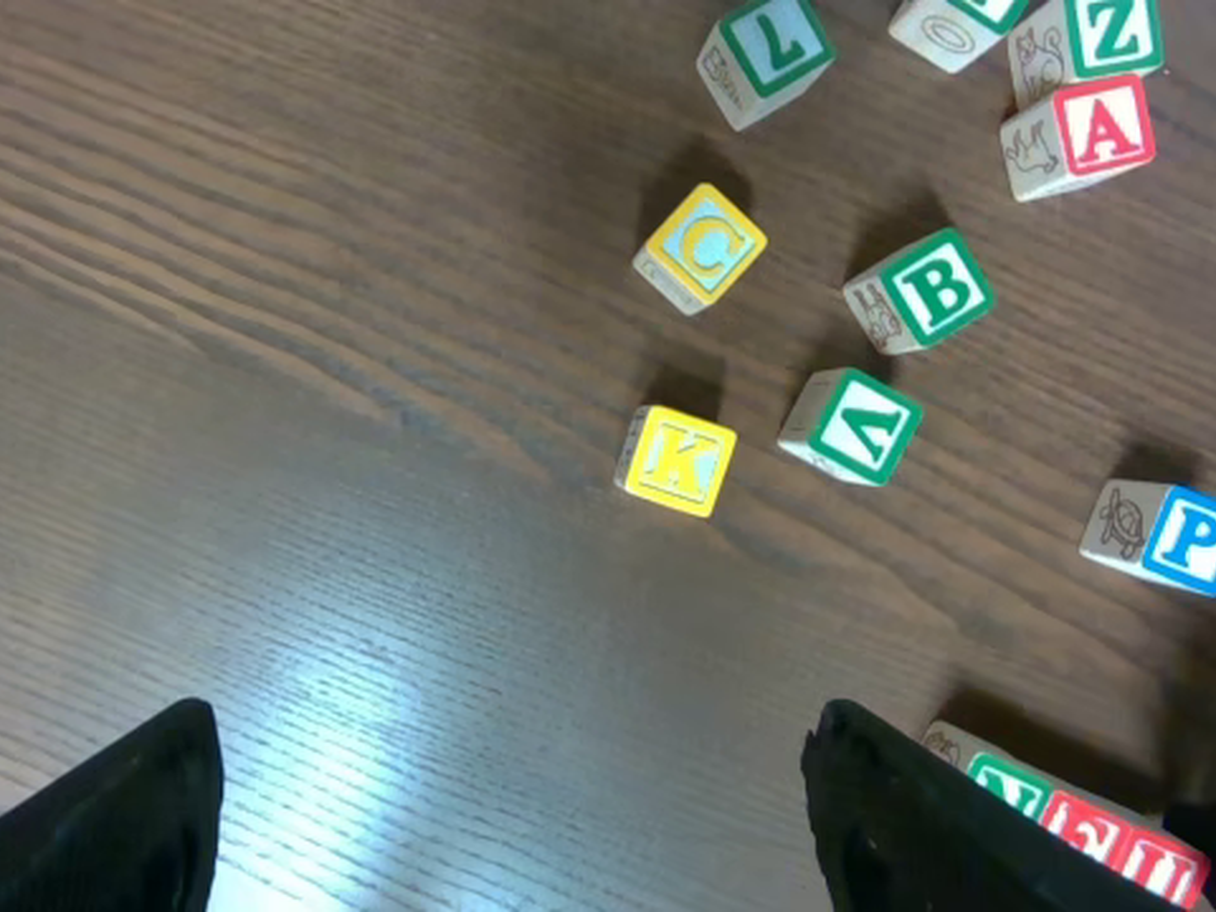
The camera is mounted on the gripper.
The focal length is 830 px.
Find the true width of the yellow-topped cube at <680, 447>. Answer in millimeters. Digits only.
33
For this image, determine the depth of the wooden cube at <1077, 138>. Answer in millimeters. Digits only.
266
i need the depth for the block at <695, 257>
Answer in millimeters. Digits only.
267
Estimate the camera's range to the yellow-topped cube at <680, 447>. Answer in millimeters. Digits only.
269
